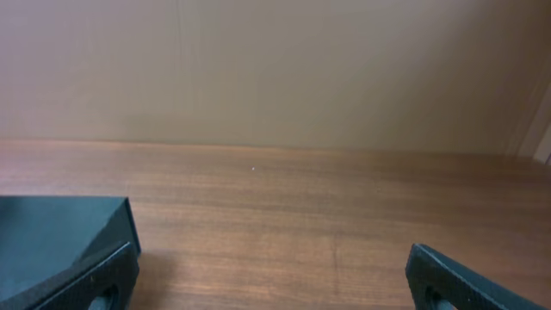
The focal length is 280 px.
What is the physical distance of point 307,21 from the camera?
0.52 meters

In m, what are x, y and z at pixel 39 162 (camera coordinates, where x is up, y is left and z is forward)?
(-0.017, 0.472, 0.558)

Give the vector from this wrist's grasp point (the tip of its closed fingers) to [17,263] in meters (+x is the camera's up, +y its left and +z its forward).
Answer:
(-0.054, 0.208, 0.131)

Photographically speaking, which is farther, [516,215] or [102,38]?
[102,38]

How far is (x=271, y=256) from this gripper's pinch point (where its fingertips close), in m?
0.27

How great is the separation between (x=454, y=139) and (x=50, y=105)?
0.91 m

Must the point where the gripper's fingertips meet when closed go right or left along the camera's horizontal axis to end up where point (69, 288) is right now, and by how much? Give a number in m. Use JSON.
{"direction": "left", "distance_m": 0.047}

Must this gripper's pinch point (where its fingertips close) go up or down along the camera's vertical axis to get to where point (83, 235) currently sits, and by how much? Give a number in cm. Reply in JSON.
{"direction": "down", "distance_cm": 4.1}

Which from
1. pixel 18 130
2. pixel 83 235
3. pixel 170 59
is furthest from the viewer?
pixel 18 130

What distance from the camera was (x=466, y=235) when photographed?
0.39m

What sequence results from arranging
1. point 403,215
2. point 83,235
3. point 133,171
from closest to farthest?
1. point 83,235
2. point 403,215
3. point 133,171

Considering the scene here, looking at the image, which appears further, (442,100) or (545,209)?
(442,100)

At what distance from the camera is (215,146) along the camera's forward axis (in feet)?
2.11

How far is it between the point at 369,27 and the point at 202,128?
15.84 inches

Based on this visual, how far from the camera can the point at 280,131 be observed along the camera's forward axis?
0.63 meters

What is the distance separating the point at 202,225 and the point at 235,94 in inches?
11.94

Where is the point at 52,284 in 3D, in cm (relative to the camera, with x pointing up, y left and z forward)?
(-3.0, 5.0, 6.3)

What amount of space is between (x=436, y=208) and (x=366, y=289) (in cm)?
21.7

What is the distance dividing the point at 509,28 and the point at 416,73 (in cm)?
17.4

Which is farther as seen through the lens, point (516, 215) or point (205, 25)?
point (205, 25)

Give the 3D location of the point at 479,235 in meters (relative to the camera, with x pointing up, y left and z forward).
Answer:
(-0.114, -0.288, 0.386)

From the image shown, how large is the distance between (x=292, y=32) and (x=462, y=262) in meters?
0.46

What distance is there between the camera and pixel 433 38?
1.737ft

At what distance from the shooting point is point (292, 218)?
1.356 ft

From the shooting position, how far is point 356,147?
0.64m

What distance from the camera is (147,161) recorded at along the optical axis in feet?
1.87

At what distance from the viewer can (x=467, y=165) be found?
1.906 ft
